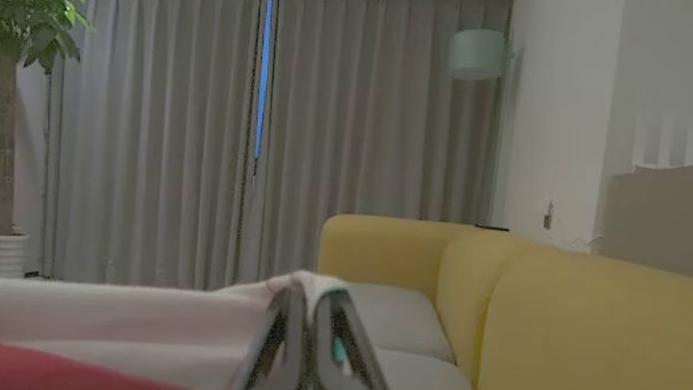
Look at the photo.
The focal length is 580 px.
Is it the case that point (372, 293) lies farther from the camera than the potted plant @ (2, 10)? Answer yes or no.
no
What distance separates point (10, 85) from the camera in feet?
10.4 ft
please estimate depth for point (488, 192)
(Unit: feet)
11.9 ft
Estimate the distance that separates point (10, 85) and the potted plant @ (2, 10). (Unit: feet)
1.4 ft
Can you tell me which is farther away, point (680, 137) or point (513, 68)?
point (513, 68)
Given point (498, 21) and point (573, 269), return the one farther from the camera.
point (498, 21)
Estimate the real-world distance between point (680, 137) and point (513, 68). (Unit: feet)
6.0 ft
